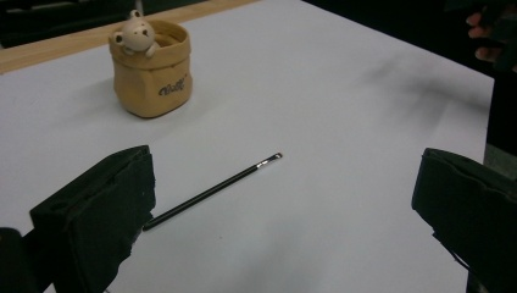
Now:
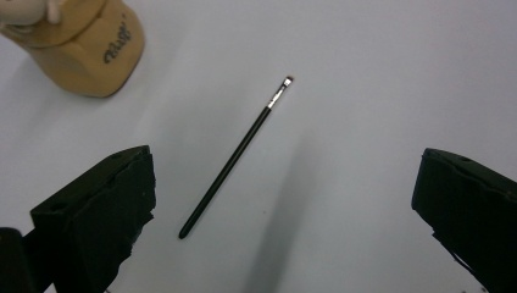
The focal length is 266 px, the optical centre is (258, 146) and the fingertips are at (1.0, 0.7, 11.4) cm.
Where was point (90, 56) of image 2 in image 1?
[153, 85]
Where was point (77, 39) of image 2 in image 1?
[152, 71]
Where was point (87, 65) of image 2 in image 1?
[147, 89]
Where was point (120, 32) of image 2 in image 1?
[178, 82]
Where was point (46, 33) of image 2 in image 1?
[139, 59]
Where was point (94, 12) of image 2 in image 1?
[171, 63]
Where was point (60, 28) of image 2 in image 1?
[148, 61]
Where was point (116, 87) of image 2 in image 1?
[154, 115]
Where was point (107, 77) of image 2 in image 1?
[153, 104]
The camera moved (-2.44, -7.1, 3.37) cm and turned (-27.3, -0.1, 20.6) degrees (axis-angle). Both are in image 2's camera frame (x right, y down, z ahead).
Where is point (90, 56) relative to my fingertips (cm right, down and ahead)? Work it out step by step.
In image 1: (153, 85)
Lens distortion: small
Corrected for the turn = (153, 85) rotated by (27.3, 0.1, -20.6) degrees = (86, -18)
Shift in y = -18 - 56 = -74 px
Pixels from centre = -18 - 146 = -164 px
Depth = (focal length · move down - pixels from centre · move ahead) / shift = (266 · (-7.1) - (-164) · 3.37) / (-74) = (-1888.6 - (-552.68)) / (-74) = -1335.92 / (-74) = 18.1 cm
Right of the camera ≈ -11.6 cm
Down from the camera ≈ -6.2 cm
From the fingertips = (right, down, depth) - fingertips = (-11.6, -6.2, 18.1) - (1.0, 0.7, 11.4) = (-12.6, -6.9, 6.7) cm
Between the fingers? no
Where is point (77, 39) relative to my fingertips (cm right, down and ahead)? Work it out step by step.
In image 1: (152, 71)
Lens distortion: small
Corrected for the turn = (152, 71) rotated by (27.3, 0.1, -20.6) degrees = (74, -37)
Shift in y = -37 - 39 = -76 px
Pixels from centre = -37 - 146 = -183 px
Depth = (focal length · move down - pixels from centre · move ahead) / shift = (266 · (-7.1) - (-183) · 3.37) / (-76) = (-1888.6 - (-616.71)) / (-76) = -1271.89 / (-76) = 16.7 cm
Right of the camera ≈ -11.5 cm
Down from the camera ≈ -6.8 cm
From the fingertips = (right, down, depth) - fingertips = (-11.5, -6.8, 16.7) - (1.0, 0.7, 11.4) = (-12.5, -7.5, 5.3) cm
Between the fingers? no
